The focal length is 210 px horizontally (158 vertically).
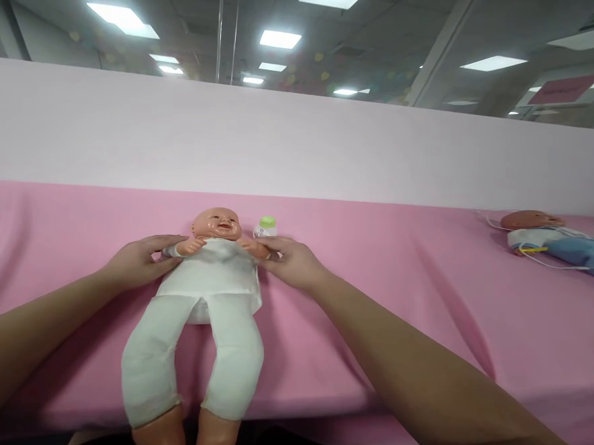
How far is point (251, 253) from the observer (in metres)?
0.359

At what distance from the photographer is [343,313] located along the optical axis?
0.325 metres

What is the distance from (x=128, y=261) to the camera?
0.284m

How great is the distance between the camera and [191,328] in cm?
29.5

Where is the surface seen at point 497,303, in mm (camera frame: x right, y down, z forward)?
(362, 202, 522)

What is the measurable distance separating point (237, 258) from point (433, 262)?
0.527 metres

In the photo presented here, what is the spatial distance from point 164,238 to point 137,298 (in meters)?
0.143

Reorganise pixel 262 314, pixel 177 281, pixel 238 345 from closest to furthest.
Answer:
pixel 238 345 < pixel 177 281 < pixel 262 314

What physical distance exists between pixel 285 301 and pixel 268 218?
242 millimetres

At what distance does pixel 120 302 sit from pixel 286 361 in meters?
0.281

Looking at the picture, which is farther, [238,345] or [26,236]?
[26,236]

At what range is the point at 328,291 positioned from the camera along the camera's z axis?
335mm

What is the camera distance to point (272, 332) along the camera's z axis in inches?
13.03

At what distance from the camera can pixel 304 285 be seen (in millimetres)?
342

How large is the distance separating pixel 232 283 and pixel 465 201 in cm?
144.6

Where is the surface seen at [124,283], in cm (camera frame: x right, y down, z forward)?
(-26.0, 12.6, 27.7)

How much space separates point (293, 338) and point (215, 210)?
33.7 cm

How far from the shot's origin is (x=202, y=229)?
1.383ft

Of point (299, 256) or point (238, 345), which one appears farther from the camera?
point (299, 256)

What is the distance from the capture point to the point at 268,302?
1.263 feet

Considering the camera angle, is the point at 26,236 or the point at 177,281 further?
the point at 26,236

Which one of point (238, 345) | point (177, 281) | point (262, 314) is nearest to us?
point (238, 345)

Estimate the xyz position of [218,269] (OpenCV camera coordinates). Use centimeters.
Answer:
(-13.3, 10.6, 34.4)
